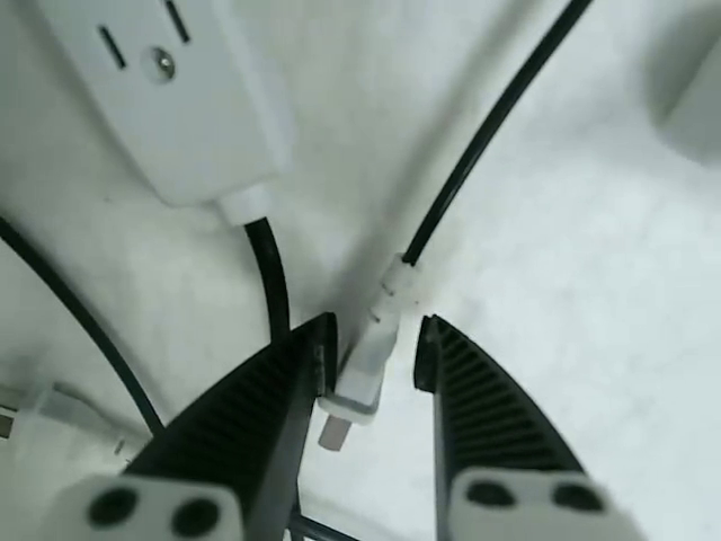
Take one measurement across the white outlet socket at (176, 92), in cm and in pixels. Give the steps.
True size ≈ 3.0 cm
Endpoints: (111, 131), (254, 46)
Apparent size = √((254 - 111)² + (131 - 46)²) = 166 px
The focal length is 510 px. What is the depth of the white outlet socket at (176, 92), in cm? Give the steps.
Depth = focal length × true size / apparent size = 510 × 3.0 / 166 = 9.2 cm
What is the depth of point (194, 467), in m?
0.084
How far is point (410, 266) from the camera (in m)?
0.115
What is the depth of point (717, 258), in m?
0.120
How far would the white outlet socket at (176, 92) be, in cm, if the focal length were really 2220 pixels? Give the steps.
Depth = focal length × true size / apparent size = 2220 × 3.0 / 166 = 40.1 cm
